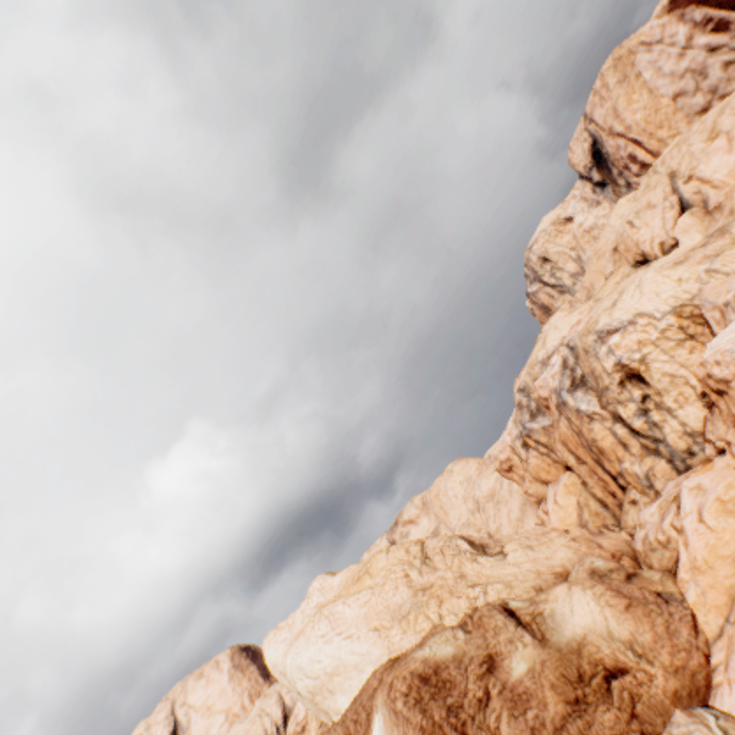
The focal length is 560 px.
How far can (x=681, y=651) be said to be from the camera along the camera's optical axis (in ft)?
80.8

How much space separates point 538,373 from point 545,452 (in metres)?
8.73

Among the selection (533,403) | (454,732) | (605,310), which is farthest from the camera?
(533,403)

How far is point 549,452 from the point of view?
195ft

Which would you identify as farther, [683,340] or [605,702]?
[683,340]

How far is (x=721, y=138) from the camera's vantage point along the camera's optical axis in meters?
44.8

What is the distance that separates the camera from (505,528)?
222ft

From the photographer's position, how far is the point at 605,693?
2274 cm

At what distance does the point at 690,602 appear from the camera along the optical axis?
88.8ft

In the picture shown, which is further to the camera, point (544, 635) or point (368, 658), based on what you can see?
point (368, 658)

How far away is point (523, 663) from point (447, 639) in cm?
336

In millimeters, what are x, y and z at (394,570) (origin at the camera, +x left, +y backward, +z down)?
(-1977, -34954, 12228)

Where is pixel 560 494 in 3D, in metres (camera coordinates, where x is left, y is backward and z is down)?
(-20.76, -58.33, 13.32)

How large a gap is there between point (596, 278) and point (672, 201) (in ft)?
52.6

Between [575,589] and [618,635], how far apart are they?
2628 millimetres

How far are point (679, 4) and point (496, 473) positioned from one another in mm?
66429

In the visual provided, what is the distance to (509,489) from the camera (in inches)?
2736

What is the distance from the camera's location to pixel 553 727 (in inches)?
861

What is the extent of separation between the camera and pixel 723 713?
72.5ft

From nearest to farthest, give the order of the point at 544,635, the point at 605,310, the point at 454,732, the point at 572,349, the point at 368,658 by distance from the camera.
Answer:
1. the point at 454,732
2. the point at 544,635
3. the point at 368,658
4. the point at 605,310
5. the point at 572,349

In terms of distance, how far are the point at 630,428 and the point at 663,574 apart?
1316 cm

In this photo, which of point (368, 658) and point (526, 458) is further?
point (526, 458)

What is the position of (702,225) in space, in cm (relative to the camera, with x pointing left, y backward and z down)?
(-3094, -4784, -1304)
